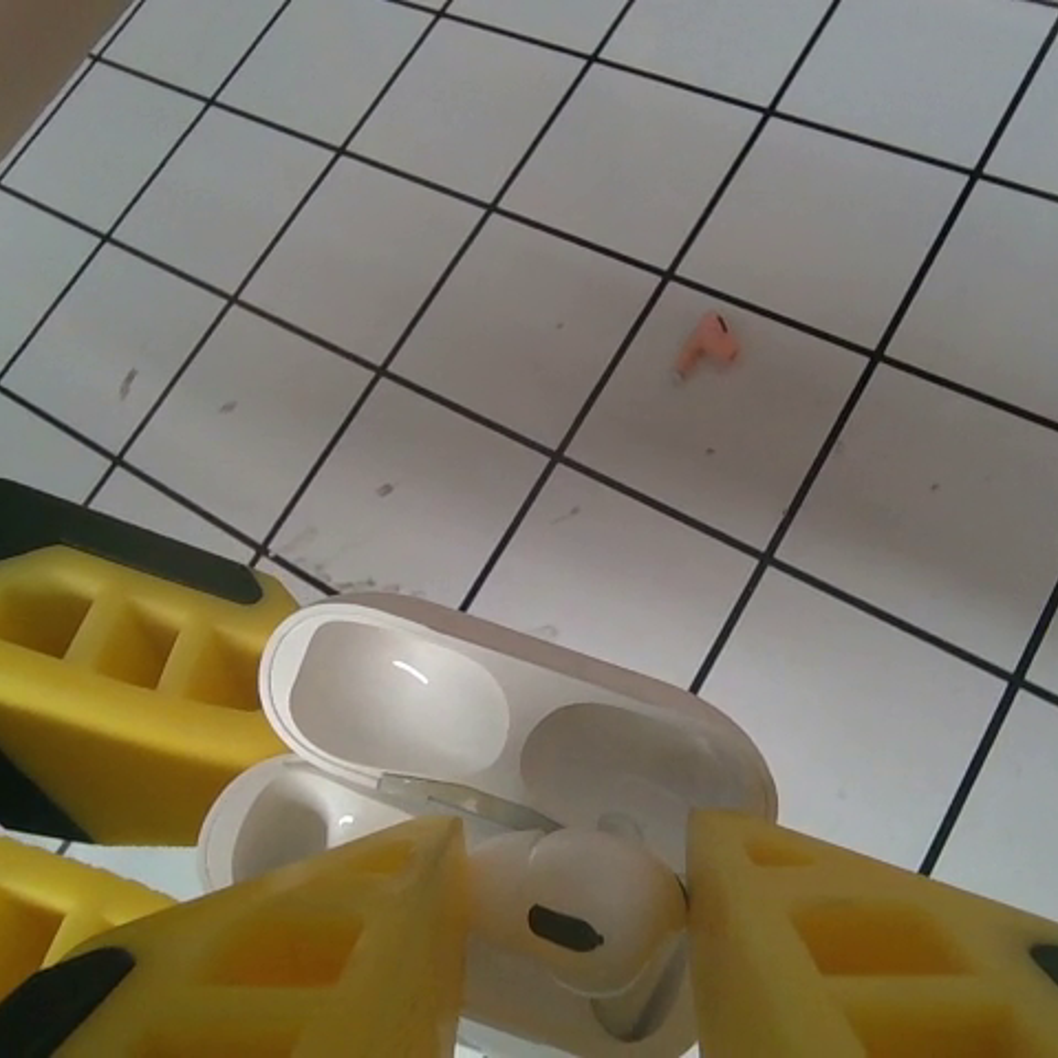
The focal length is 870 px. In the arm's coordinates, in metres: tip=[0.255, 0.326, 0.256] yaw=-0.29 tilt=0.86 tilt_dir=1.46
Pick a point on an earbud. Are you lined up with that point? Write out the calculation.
Earbud: at (587, 902)
Where the gripper would land if lowered straight down: (574, 859)
Gap right in the picture ≈ 0.002 m
Gap up in the picture ≈ -0.005 m
Picture right, in the arm's axes = (cos(yaw), sin(yaw)) = (cos(-0.29), sin(-0.29)) = (0.958, -0.286)
Picture up, in the arm's axes = (-sin(yaw), cos(yaw)) = (0.286, 0.958)
Move = gap right * picture right + gap up * picture up = 0.002 * (0.958, -0.286) + (-0.005) * (0.286, 0.958) = (0.000, -0.005) m
Goal = tip + move = (0.255, 0.326) + (0.000, -0.005) = (0.255, 0.321) m
Distance to move = sqrt(0.000^2 + (-0.005)^2) = 0.005 m
Lined up (within 0.02 m)? 0.005 < 0.02, so yes
